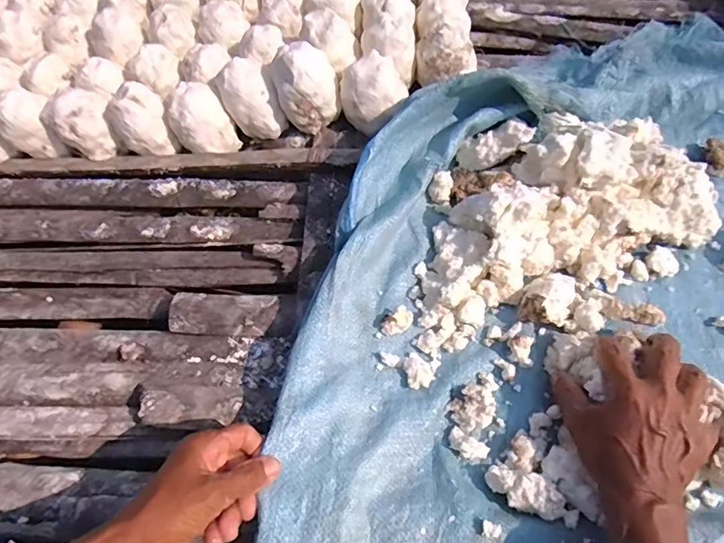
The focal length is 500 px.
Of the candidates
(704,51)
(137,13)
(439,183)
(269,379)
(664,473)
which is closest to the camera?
(664,473)

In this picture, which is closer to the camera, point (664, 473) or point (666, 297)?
point (664, 473)

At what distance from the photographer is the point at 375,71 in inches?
24.48

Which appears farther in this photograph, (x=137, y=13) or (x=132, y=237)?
(x=137, y=13)

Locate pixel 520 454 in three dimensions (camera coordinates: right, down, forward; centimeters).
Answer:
(13.9, 16.1, 44.0)

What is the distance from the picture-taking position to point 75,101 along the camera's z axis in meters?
0.646

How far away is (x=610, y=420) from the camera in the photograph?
0.406 meters

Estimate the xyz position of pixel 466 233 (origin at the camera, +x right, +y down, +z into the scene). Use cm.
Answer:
(11.5, -4.3, 55.5)

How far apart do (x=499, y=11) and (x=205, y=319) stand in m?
0.664

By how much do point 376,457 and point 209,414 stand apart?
16.9cm

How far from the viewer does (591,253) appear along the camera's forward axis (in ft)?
1.721

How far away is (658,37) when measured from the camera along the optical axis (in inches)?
28.29

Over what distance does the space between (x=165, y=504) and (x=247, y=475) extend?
0.063 metres

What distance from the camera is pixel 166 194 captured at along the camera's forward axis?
666 mm

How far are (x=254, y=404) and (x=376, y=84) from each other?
15.94 inches

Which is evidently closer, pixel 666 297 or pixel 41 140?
pixel 666 297

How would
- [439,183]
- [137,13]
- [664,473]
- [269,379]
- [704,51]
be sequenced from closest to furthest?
[664,473], [269,379], [439,183], [704,51], [137,13]

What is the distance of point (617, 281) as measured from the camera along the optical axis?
540 millimetres

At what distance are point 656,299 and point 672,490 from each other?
222mm

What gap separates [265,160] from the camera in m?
0.641

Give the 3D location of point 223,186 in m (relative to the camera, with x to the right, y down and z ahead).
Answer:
(-0.184, -0.112, 0.664)

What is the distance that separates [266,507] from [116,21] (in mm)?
689

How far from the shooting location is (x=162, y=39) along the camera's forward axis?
719 mm
